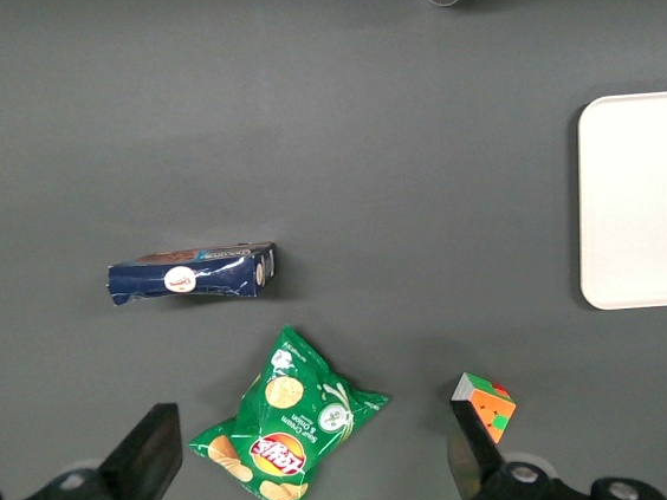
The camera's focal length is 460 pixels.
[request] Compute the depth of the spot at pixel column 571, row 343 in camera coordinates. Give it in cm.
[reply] 54.0 cm.
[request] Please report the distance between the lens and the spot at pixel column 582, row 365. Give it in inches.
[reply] 21.5 in.
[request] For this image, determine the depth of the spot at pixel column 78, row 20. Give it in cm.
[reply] 48.2 cm.
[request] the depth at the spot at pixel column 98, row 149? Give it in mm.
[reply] 501 mm.
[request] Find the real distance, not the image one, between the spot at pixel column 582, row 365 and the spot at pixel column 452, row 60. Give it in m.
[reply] 0.389 m.
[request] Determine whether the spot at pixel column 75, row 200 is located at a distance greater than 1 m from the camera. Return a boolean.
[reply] False
